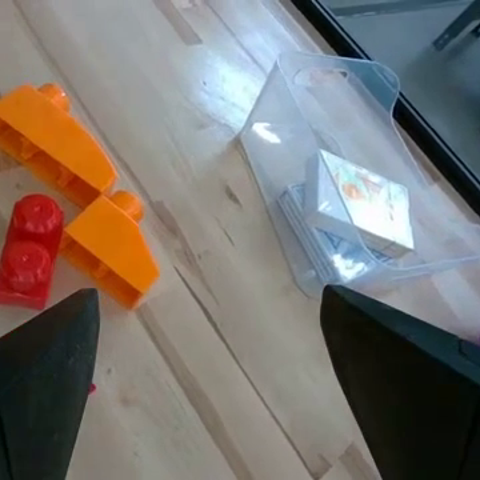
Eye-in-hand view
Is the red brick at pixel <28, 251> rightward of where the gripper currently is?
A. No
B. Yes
A
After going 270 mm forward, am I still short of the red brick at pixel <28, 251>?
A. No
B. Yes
A
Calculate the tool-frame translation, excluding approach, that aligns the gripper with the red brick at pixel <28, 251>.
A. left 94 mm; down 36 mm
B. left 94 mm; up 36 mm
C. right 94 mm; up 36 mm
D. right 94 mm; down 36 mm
A
